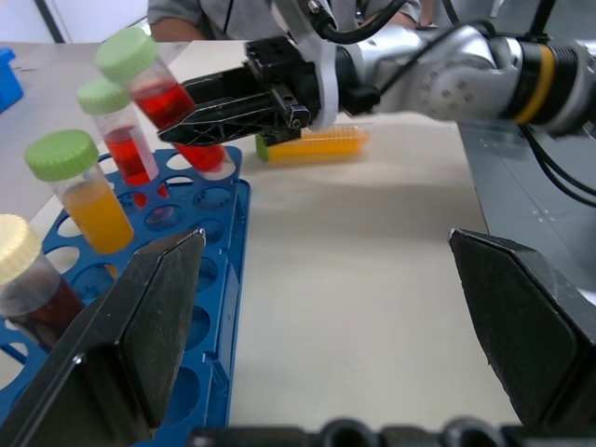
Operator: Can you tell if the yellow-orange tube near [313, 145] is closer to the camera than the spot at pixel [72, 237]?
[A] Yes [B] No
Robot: [B] No
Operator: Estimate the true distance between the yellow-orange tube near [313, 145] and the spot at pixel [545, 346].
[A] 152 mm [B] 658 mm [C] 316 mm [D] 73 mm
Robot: [C] 316 mm
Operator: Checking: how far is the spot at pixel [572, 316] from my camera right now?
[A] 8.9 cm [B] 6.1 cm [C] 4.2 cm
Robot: [B] 6.1 cm
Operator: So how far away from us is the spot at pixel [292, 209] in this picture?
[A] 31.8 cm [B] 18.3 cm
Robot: [A] 31.8 cm
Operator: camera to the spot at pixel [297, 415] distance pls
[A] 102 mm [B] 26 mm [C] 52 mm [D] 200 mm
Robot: [D] 200 mm
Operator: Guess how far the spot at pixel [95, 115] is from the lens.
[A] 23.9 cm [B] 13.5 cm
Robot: [A] 23.9 cm
